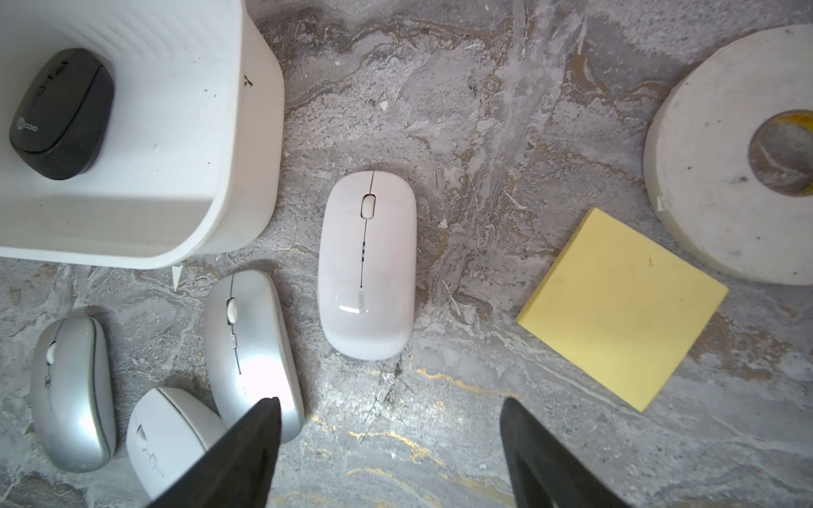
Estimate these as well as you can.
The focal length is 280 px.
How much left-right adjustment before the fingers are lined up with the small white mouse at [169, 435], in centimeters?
Left 14.7cm.

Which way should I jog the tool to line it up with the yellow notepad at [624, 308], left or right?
Right.

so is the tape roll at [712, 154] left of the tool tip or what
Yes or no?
No.

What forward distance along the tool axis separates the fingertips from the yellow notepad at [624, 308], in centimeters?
6.6cm.

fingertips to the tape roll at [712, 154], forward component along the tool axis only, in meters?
0.095m.

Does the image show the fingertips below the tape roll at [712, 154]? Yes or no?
Yes.

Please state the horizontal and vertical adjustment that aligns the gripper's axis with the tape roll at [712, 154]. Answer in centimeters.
Right 17.0cm; up 6.3cm.

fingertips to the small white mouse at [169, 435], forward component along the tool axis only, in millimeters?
53mm.

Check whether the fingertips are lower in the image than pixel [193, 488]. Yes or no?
No.

